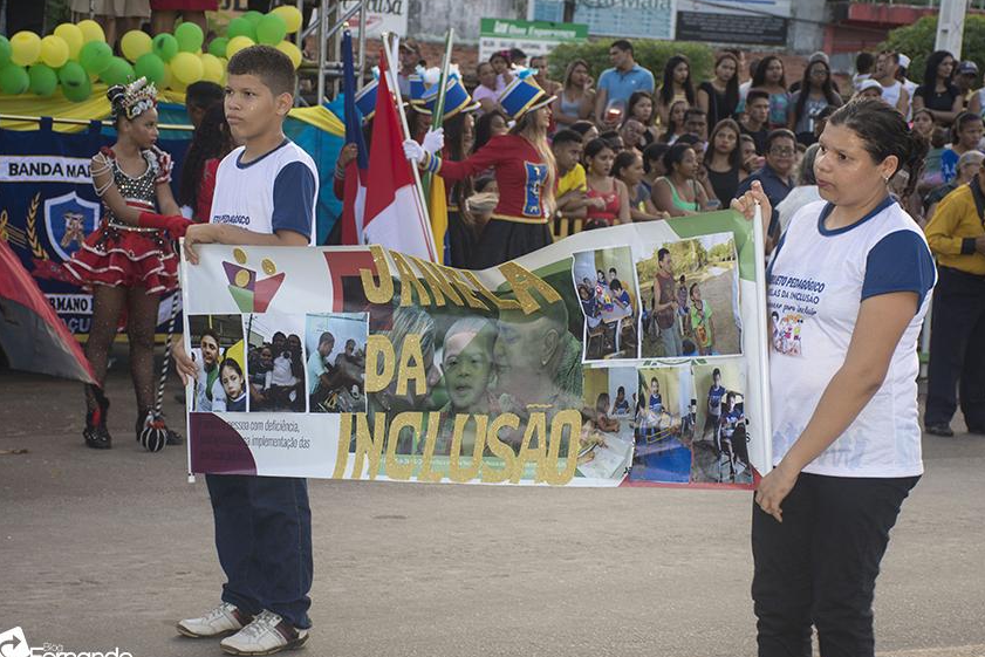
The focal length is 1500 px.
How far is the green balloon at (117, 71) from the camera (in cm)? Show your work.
Edge pixels: (109, 63), (134, 80)
Real size ≈ 23.2 cm
Size in pixels = √((134 − 109)² + (80 − 63)²) = 30 px
Depth = focal length × real size ÷ size in pixels = 1500 × 23.2 ÷ 30 = 1160.0 cm
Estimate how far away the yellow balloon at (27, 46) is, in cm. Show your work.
Edge pixels: (25, 31), (25, 66)
Real size ≈ 25.5 cm
Size in pixels = 66 − 31 = 35 px
Depth = focal length × real size ÷ size in pixels = 1500 × 25.5 ÷ 35 = 1092.9 cm
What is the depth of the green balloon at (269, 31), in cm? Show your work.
Edge pixels: (273, 12), (273, 45)
Real size ≈ 27.4 cm
Size in pixels = 45 − 12 = 33 px
Depth = focal length × real size ÷ size in pixels = 1500 × 27.4 ÷ 33 = 1245.5 cm
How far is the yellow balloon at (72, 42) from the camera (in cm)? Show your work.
Edge pixels: (56, 27), (77, 57)
Real size ≈ 27.7 cm
Size in pixels = √((77 − 56)² + (57 − 27)²) = 37 px
Depth = focal length × real size ÷ size in pixels = 1500 × 27.7 ÷ 37 = 1123.0 cm
